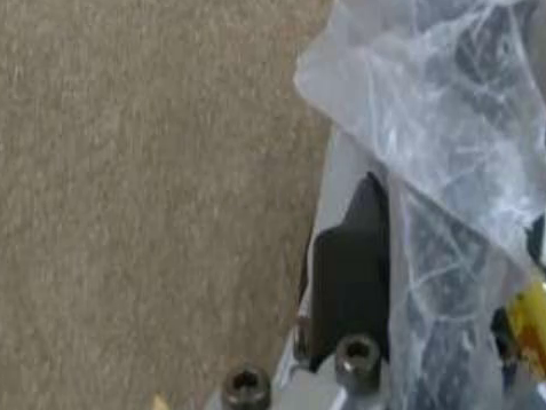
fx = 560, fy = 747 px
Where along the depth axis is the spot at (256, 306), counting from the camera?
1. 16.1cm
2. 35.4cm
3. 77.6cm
2. 35.4cm
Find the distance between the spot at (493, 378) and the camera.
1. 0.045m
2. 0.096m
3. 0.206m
2. 0.096m
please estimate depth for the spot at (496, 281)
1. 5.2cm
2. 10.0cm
2. 10.0cm
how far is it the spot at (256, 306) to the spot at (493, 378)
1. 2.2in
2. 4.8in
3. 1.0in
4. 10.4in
4. 10.4in
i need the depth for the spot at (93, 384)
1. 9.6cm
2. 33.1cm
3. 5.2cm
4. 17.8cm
2. 33.1cm
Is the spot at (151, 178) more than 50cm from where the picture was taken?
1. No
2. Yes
1. No
